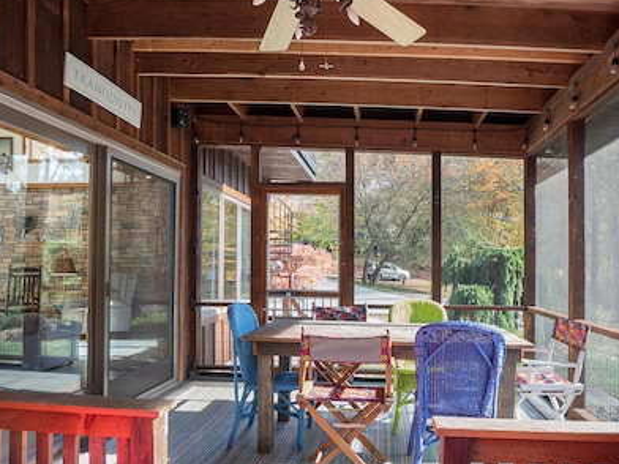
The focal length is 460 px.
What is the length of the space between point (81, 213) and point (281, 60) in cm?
205

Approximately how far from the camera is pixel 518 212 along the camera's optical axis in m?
4.97

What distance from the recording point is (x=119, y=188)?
402cm

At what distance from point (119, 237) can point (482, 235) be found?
141 inches

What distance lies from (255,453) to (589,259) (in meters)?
2.96

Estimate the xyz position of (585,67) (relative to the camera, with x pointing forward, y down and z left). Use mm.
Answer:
(3528, -1311, -2194)

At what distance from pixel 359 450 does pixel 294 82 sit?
3385 millimetres

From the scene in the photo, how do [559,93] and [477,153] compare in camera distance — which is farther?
[477,153]

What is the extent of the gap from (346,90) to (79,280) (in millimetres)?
2863

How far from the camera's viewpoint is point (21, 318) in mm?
3094

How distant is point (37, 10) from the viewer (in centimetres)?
315

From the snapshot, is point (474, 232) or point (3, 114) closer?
point (3, 114)

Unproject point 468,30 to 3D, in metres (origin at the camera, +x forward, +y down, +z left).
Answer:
(3.21, -1.40, -1.12)

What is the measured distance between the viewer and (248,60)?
14.0ft

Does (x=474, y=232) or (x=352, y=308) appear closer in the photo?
(x=352, y=308)

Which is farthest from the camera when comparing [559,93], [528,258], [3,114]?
[528,258]

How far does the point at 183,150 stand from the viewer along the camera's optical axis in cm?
524

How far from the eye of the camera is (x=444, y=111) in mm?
5143

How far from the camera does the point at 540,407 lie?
138 inches

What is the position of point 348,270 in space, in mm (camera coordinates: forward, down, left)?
(5150, 439, -450)

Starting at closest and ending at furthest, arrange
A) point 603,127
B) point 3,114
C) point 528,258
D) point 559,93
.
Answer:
1. point 3,114
2. point 603,127
3. point 559,93
4. point 528,258

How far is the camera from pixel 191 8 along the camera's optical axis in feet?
11.7

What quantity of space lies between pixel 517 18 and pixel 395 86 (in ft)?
5.00
